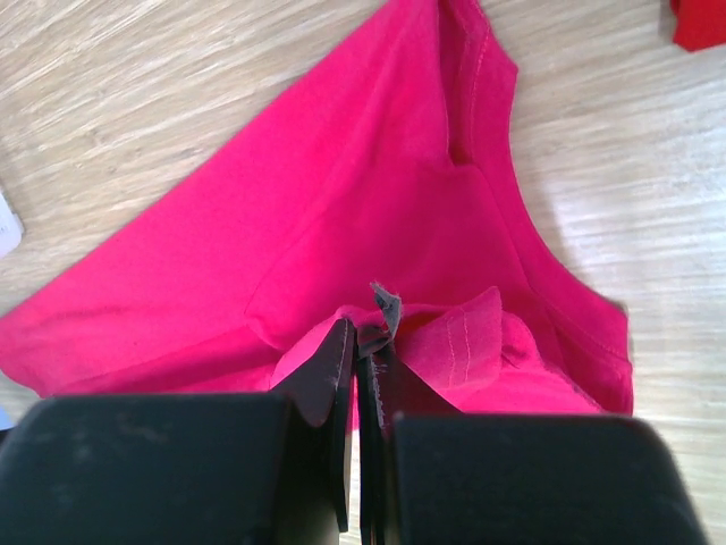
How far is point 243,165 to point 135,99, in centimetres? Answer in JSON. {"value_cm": 9.2}
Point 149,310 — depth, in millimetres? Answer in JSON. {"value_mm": 391}
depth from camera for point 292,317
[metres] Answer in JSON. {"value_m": 0.316}
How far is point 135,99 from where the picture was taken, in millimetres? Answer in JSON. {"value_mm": 293}
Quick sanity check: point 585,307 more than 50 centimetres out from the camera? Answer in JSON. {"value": false}
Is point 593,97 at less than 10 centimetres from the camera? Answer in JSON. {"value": false}
